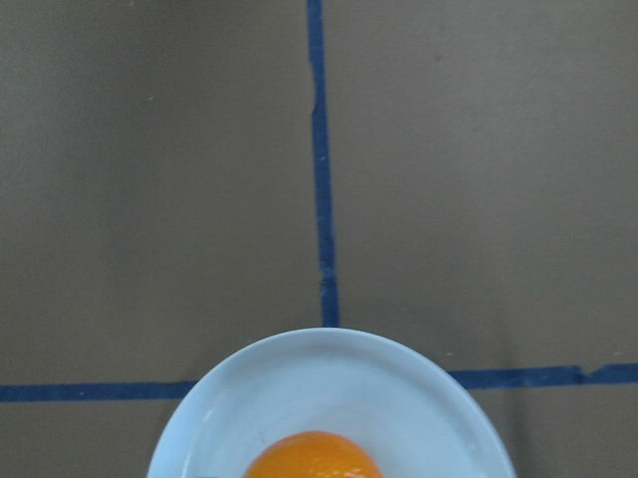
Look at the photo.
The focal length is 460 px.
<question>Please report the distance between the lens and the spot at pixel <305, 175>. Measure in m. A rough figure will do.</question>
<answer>0.28 metres</answer>
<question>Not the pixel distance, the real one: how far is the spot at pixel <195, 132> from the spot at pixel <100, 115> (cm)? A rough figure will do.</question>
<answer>7 centimetres</answer>
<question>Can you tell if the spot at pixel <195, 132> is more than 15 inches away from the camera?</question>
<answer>No</answer>
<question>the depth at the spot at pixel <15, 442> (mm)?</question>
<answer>272 millimetres</answer>
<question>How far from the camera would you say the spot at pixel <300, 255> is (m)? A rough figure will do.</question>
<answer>0.27 metres</answer>
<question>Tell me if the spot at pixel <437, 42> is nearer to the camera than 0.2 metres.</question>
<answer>No</answer>
